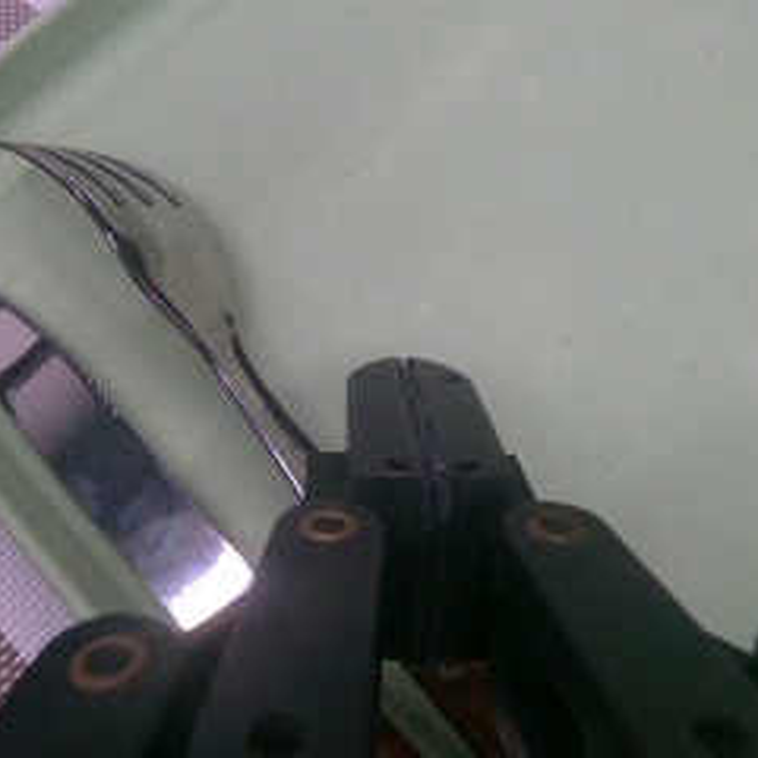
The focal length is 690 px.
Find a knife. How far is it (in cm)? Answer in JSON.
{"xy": [143, 513], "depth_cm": 11.6}
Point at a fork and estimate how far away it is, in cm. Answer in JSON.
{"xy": [156, 228], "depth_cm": 11.9}
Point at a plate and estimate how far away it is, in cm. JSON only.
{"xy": [630, 203], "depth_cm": 12.6}
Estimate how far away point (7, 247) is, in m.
0.136
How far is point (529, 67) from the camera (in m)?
0.137
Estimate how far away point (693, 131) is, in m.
0.130
